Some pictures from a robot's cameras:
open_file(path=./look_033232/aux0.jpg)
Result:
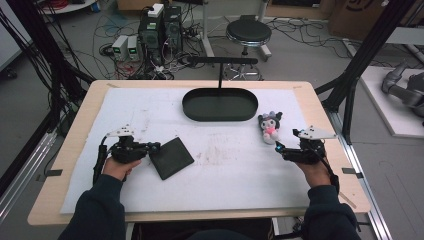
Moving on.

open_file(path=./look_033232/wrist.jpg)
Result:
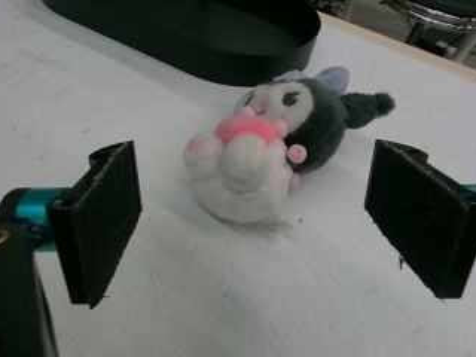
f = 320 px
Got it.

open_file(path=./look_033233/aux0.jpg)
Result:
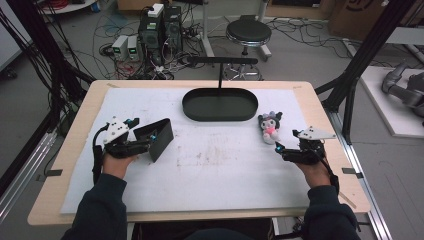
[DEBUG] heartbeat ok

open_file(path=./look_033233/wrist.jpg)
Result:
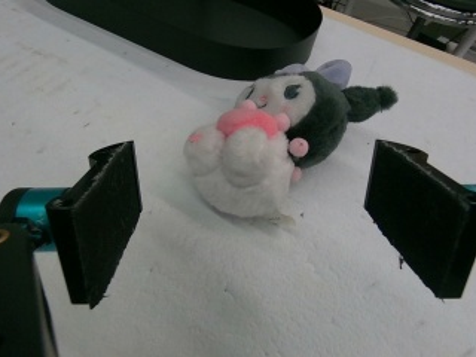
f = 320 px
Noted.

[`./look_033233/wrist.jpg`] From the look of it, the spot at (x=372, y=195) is 11.1 centimetres from the camera.
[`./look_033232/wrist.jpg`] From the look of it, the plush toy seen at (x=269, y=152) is 15.2 centimetres from the camera.
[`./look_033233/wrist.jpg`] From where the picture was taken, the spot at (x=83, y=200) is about 7.1 centimetres away.
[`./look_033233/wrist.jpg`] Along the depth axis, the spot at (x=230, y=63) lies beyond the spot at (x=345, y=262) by 7.6 centimetres.
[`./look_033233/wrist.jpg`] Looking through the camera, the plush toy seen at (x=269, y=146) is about 14.8 centimetres away.
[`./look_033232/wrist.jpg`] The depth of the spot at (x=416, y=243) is 8.8 centimetres.
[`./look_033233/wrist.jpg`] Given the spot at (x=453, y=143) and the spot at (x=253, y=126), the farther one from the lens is the spot at (x=453, y=143).
